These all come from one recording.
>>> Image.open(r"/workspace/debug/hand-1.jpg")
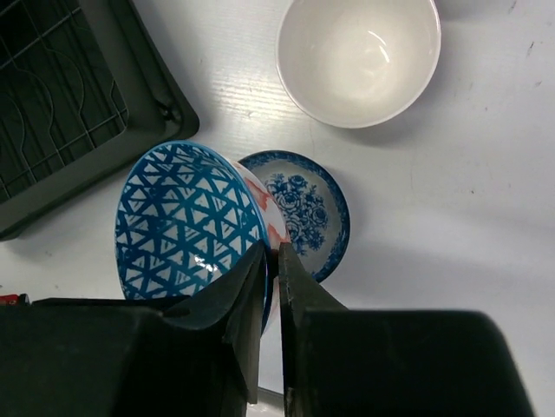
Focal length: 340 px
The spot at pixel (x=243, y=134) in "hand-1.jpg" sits 330 mm from the camera.
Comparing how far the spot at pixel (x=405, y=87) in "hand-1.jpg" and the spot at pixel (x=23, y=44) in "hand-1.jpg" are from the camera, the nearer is the spot at pixel (x=405, y=87) in "hand-1.jpg".
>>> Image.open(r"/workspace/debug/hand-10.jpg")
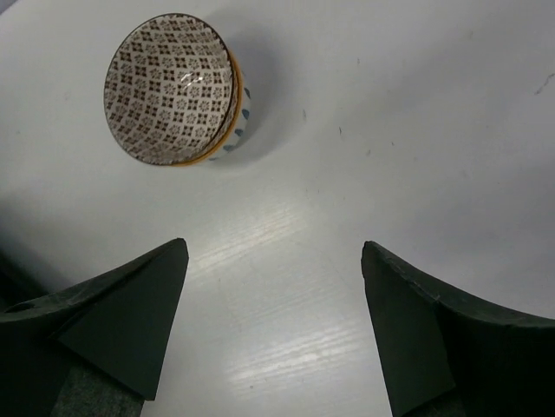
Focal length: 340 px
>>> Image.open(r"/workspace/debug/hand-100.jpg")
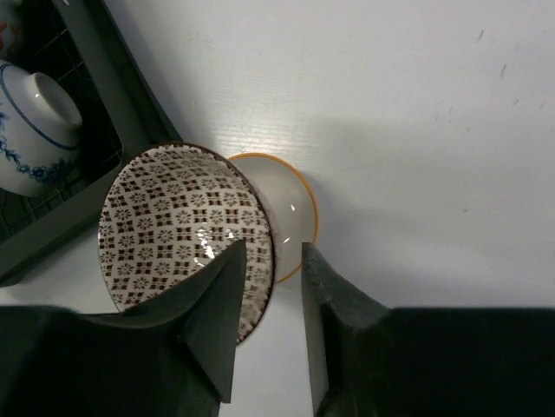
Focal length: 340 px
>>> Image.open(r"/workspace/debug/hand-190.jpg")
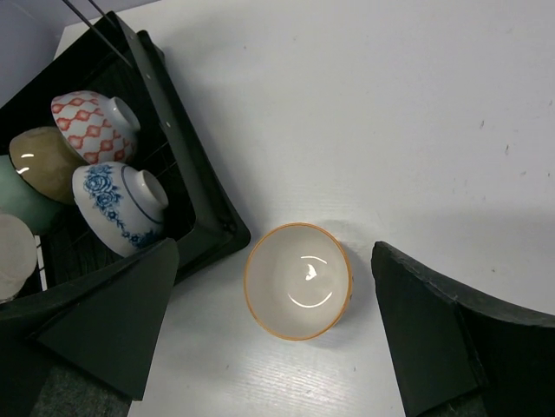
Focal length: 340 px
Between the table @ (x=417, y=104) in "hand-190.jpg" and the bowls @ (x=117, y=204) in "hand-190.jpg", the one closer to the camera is the bowls.
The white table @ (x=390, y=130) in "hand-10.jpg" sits 277 mm from the camera.
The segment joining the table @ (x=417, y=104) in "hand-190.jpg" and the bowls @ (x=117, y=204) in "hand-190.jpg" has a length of 341 mm.
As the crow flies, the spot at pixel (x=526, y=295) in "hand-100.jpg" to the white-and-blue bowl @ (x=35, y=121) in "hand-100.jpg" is 416 mm.
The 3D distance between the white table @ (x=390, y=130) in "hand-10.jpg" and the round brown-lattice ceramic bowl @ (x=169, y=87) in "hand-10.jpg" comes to 199 mm.
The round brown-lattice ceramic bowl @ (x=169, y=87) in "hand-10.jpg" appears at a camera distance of 309 mm.
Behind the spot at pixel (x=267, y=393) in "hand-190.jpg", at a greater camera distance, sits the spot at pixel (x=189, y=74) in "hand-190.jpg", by 185 mm.
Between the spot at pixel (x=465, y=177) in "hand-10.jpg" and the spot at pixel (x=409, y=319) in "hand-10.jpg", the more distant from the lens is the spot at pixel (x=465, y=177) in "hand-10.jpg".
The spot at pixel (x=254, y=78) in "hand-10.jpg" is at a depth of 313 mm.
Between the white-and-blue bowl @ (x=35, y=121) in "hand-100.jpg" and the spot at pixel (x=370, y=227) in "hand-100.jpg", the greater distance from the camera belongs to the spot at pixel (x=370, y=227) in "hand-100.jpg".
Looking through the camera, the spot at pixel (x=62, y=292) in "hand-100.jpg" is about 390 mm away.
